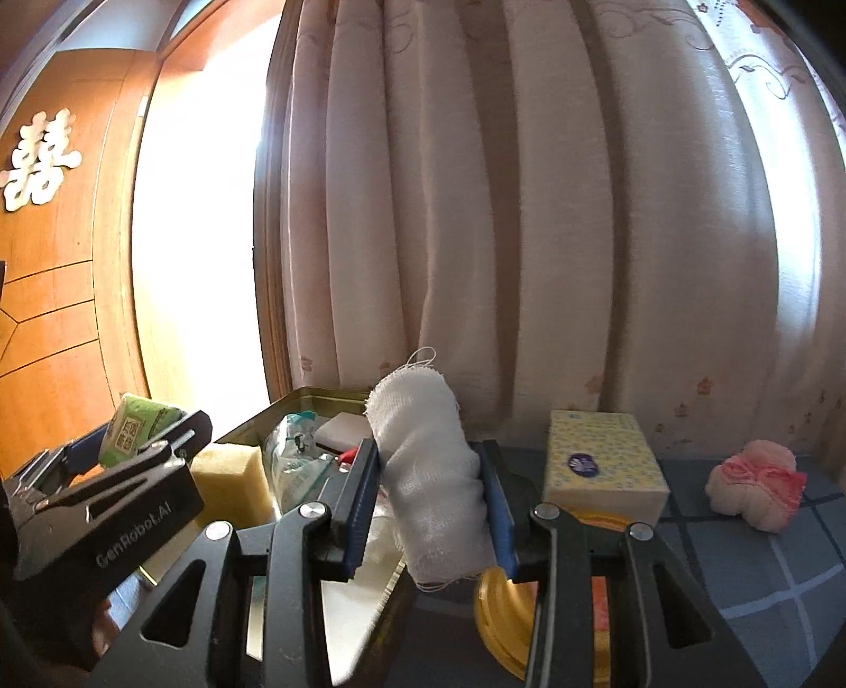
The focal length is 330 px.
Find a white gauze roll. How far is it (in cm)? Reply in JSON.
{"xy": [433, 486], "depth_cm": 9.7}
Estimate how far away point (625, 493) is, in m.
0.172
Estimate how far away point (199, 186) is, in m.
0.652
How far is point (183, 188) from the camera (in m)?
0.740
